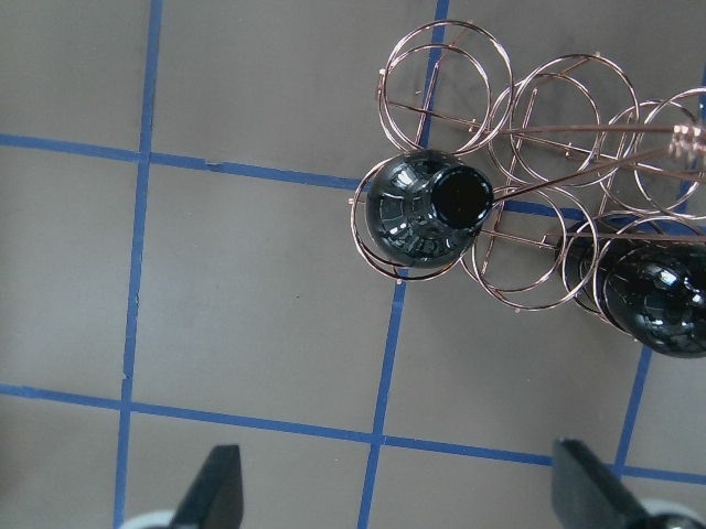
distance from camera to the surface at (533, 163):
0.452 m
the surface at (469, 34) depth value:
0.437 m
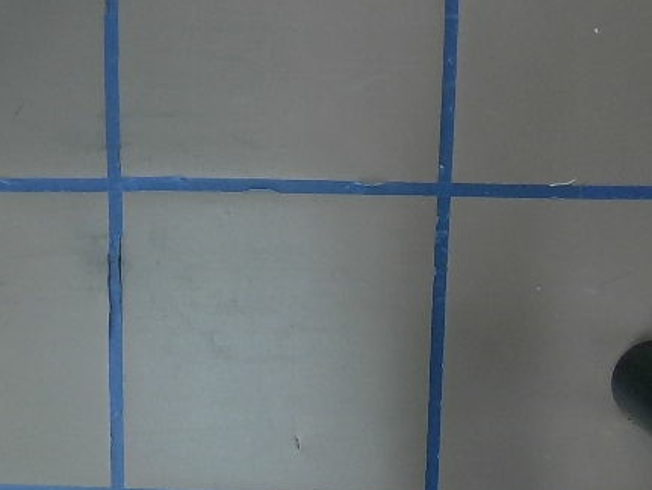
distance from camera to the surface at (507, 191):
0.511 m
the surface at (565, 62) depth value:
0.503 m
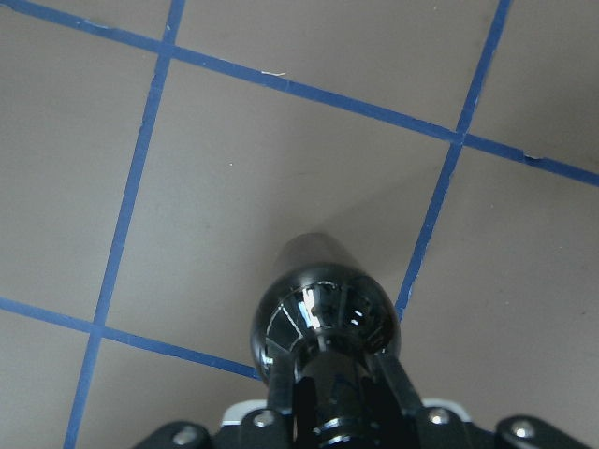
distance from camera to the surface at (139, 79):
0.340 m
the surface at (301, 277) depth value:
0.207 m
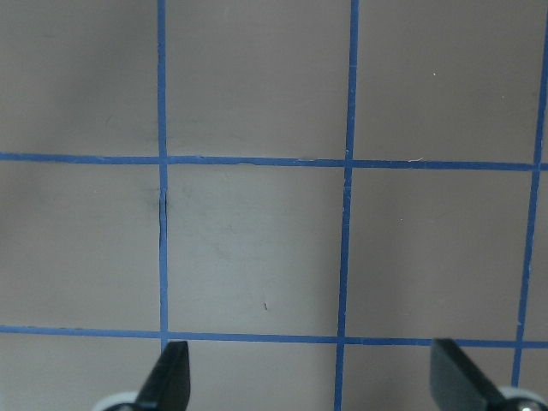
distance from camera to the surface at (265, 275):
0.531 m
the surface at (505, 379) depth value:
0.539 m
